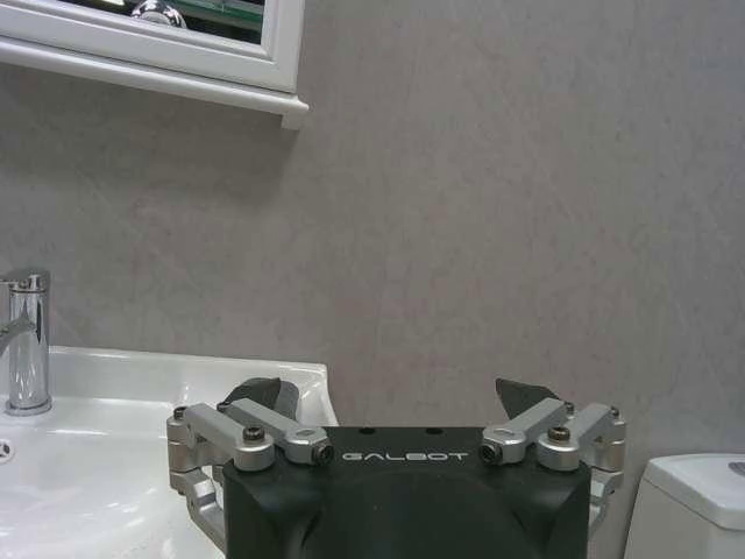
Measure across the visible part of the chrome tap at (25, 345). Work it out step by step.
Physical span ≈ 19.3 cm
Edge pixels: (24, 269), (26, 415)
Span in the image = √((26 - 24)² + (415 - 269)²) = 146 px
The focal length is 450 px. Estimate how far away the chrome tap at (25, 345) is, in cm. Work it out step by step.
Depth = focal length × physical span / span in the image = 450 × 19.3 / 146 = 59.5 cm
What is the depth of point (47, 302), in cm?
57.5
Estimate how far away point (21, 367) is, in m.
0.576
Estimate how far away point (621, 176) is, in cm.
81.1
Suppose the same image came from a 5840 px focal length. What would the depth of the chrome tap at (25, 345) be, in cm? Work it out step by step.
Depth = focal length × physical span / span in the image = 5840 × 19.3 / 146 = 772.0 cm
